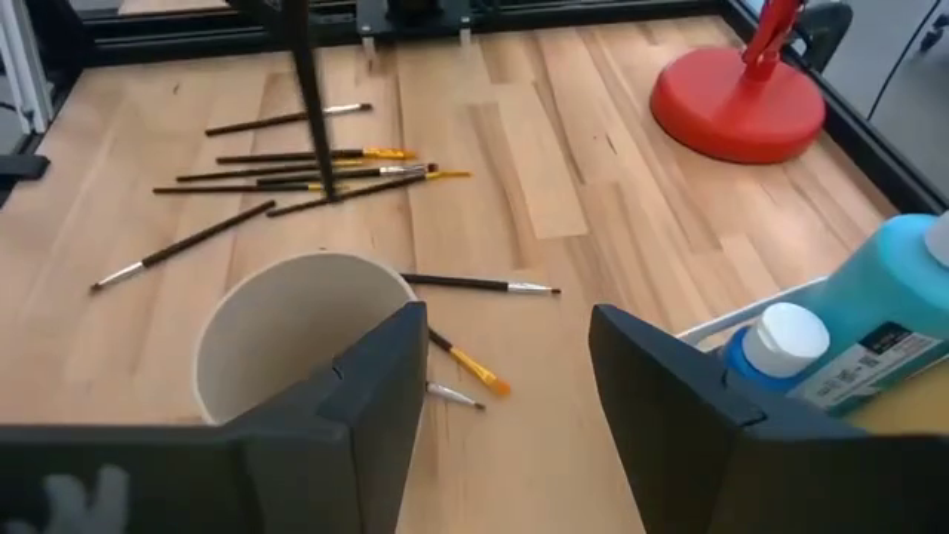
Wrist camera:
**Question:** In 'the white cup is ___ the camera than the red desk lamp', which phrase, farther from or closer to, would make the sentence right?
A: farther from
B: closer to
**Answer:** B

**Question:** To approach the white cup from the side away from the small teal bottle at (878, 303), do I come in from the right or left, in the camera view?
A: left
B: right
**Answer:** A

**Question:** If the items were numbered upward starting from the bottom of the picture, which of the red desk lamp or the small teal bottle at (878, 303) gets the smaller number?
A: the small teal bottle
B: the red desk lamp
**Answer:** A

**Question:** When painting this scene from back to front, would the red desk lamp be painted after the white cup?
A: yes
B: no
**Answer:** B

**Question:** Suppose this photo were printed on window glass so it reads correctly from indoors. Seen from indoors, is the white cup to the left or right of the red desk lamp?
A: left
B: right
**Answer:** A

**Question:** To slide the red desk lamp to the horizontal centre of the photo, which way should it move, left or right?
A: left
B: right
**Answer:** A

